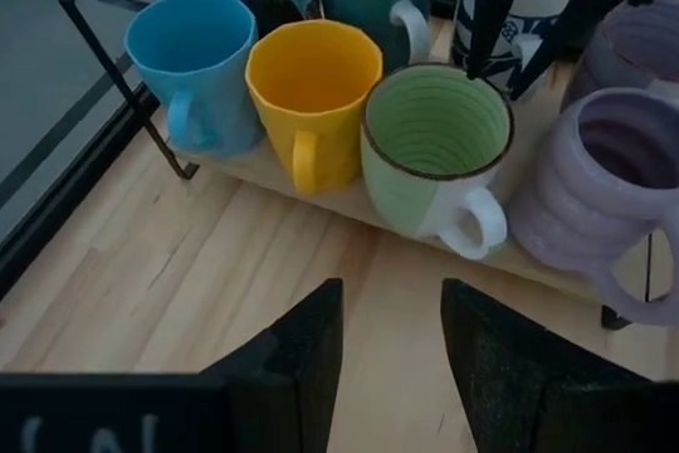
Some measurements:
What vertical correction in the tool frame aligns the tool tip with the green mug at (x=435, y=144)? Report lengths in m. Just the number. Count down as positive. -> -0.015
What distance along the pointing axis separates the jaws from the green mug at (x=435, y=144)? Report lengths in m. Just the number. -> 0.195
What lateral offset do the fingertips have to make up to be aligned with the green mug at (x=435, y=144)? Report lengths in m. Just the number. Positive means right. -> 0.041
